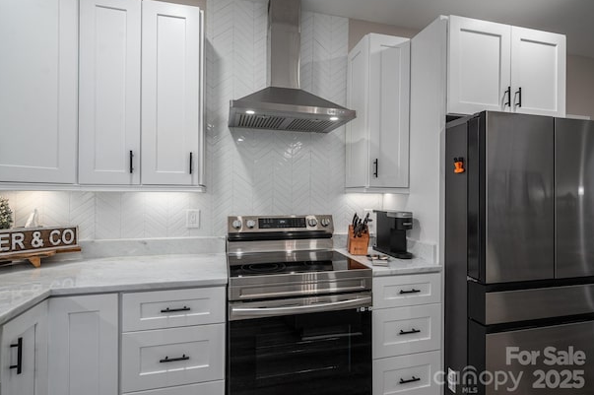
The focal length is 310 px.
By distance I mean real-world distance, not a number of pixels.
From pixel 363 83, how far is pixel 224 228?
1.48m

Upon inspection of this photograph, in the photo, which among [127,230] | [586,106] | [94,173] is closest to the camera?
[94,173]

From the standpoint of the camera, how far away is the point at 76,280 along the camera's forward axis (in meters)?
1.51

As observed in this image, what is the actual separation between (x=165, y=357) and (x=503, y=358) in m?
1.79

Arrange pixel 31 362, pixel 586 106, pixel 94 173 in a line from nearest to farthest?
pixel 31 362 < pixel 94 173 < pixel 586 106

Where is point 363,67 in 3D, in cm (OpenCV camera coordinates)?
(48, -95, 224)

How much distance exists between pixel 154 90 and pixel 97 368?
1.50 m

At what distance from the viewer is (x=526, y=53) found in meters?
2.04

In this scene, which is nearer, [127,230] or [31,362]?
[31,362]

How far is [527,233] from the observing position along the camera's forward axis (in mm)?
1715

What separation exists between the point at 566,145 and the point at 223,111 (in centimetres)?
218

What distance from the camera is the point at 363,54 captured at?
7.36 feet

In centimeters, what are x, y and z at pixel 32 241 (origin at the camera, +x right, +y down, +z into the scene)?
(-151, 25, 172)

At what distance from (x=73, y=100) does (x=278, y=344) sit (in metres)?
1.73

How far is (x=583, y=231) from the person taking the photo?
1787mm

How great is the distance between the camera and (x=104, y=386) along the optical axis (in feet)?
4.72

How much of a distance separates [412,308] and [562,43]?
6.75ft

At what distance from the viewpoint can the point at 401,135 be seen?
2236 mm

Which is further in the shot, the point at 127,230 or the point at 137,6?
the point at 127,230

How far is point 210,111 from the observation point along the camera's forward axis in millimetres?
2247

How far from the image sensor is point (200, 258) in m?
2.06

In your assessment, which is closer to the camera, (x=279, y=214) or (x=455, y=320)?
(x=455, y=320)

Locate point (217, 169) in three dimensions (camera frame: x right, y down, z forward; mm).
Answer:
(-593, -205, 2269)
